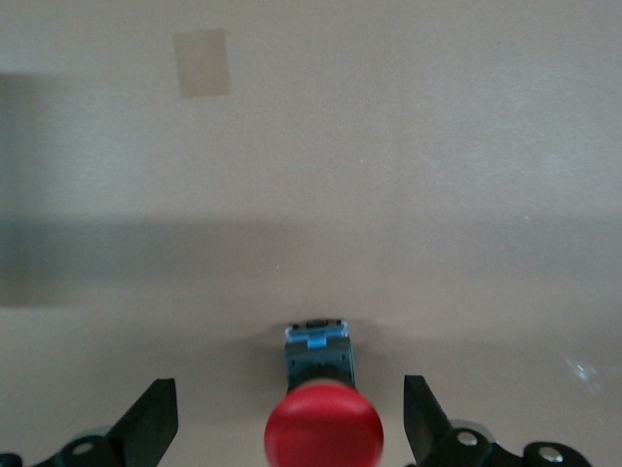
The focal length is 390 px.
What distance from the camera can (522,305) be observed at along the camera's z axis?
0.630ft

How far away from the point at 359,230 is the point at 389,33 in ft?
0.304

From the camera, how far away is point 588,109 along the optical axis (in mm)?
183

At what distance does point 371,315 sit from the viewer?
19.2 centimetres

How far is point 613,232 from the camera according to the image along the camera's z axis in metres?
0.189

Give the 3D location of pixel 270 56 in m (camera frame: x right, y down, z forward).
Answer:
(-0.019, -0.082, 0.180)

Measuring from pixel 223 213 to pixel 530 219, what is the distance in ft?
0.494

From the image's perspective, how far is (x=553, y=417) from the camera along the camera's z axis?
7.79 inches

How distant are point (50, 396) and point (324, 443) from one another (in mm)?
155

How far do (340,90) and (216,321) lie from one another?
0.415 ft

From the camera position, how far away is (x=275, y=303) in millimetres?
191

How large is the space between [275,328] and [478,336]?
0.103m

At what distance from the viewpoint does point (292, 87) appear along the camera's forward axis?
0.181 m

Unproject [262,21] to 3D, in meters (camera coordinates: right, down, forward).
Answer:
(-0.022, -0.097, 0.178)

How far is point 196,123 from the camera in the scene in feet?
0.598

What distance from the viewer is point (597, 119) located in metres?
0.183

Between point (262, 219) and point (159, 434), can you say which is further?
point (262, 219)

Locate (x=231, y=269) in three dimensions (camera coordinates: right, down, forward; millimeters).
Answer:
(-39, 18, 189)

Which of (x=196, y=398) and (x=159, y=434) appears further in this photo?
(x=196, y=398)

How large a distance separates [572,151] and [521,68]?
4.7 cm

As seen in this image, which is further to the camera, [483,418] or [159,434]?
[483,418]
